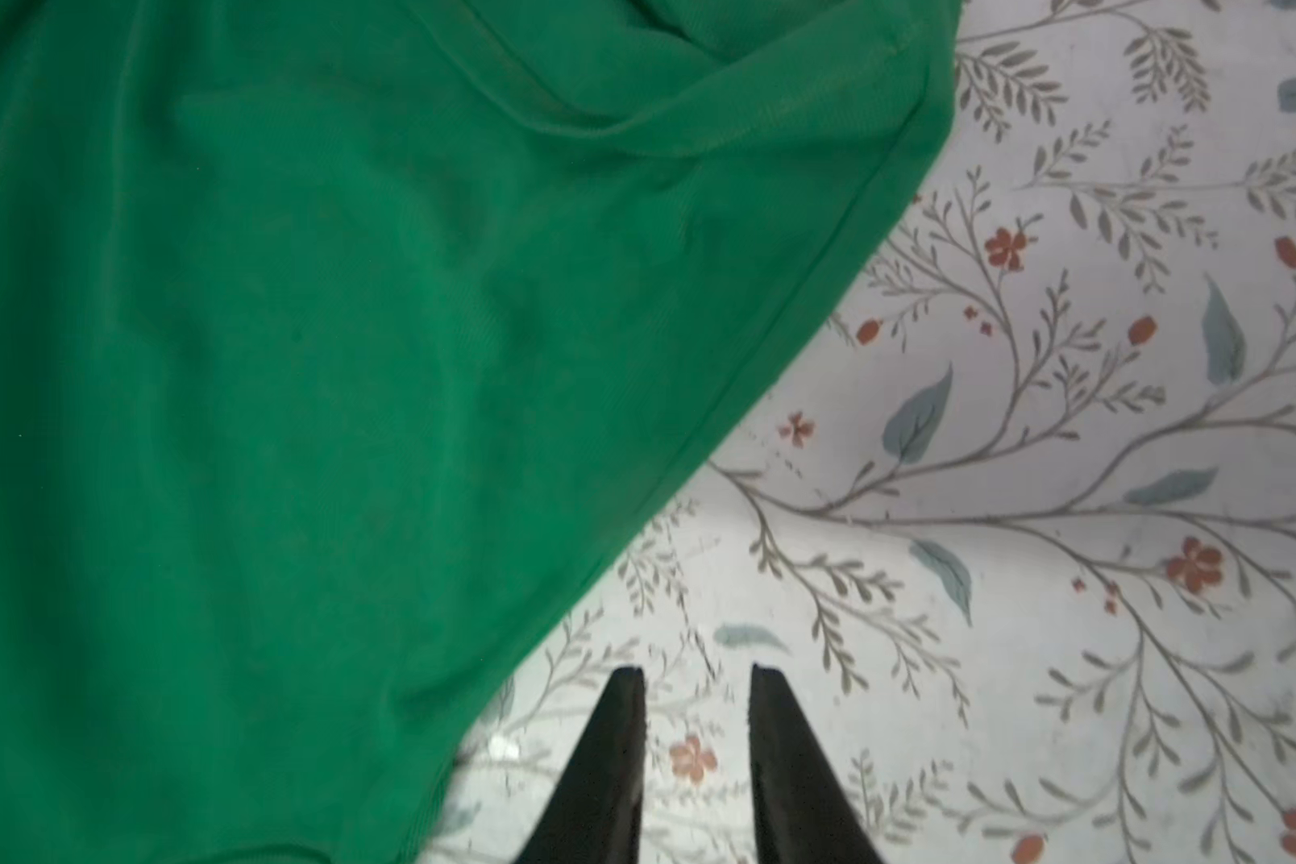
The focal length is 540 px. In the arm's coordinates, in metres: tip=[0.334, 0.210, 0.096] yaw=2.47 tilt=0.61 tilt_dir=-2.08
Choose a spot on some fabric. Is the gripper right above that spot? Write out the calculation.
Fabric: at (405, 218)
Spot straight below the gripper: (720, 594)
Gap right in the picture ≈ -0.108 m
Gap up in the picture ≈ 0.118 m
Picture right, in the arm's axes = (cos(yaw), sin(yaw)) = (cos(2.47), sin(2.47)) = (-0.783, 0.622)
Picture up, in the arm's axes = (-sin(yaw), cos(yaw)) = (-0.622, -0.783)
Move = gap right × picture right + gap up × picture up = -0.108 × (-0.783, 0.622) + 0.118 × (-0.622, -0.783) = (0.011, -0.160) m
Target = tip + move = (0.334, 0.210) + (0.011, -0.160) = (0.345, 0.050) m
Length of the move = √(0.011² + (-0.160)²) = 0.160 m
Lined up (within 0.02 m)? 0.160 ≥ 0.02, so no
